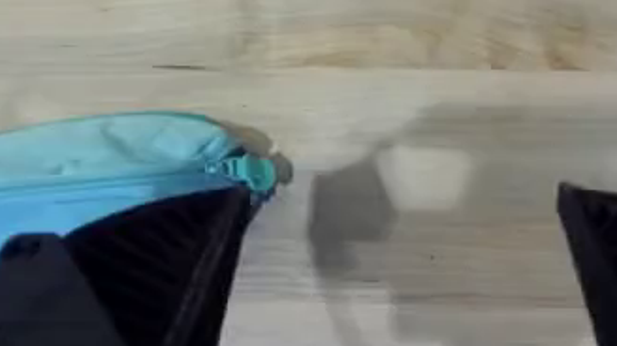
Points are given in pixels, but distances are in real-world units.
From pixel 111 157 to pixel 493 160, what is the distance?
207 mm

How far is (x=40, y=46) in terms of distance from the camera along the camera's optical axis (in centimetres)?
43.0

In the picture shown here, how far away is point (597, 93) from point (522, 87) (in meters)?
0.044

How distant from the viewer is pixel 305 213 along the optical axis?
40.5 centimetres

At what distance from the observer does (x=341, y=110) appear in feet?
1.322

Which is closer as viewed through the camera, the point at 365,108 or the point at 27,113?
the point at 365,108

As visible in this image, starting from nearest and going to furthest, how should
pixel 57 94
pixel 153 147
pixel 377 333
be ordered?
pixel 153 147 → pixel 377 333 → pixel 57 94

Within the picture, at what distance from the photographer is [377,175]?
399 millimetres

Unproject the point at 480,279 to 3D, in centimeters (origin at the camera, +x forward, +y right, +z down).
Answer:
(38.9, 9.9, 6.1)

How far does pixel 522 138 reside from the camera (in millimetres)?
387

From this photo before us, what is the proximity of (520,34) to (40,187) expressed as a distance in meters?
0.269

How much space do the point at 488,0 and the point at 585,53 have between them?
65 millimetres

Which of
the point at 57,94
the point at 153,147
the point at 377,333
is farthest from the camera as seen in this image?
the point at 57,94

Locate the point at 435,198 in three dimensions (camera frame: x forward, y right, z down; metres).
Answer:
(0.394, 0.074, 0.015)

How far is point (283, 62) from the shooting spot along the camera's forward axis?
0.409m

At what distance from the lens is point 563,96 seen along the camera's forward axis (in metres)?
0.384

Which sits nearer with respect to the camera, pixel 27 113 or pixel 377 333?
pixel 377 333

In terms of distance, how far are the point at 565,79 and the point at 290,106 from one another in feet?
0.529

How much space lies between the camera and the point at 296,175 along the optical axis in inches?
15.98

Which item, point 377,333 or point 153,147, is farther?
point 377,333

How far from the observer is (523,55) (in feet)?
1.273

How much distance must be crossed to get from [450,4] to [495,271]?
15.8 cm

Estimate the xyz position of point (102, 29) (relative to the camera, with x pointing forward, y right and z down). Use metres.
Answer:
(0.425, -0.121, -0.086)
